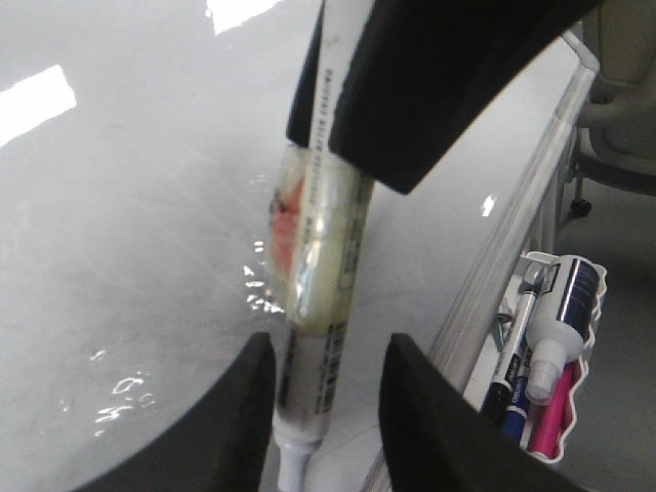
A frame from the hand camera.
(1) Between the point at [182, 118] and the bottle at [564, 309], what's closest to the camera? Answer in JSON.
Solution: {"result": "point at [182, 118]"}
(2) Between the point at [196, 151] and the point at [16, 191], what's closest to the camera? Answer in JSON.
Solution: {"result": "point at [16, 191]"}
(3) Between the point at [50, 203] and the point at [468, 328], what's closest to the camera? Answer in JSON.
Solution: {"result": "point at [50, 203]"}
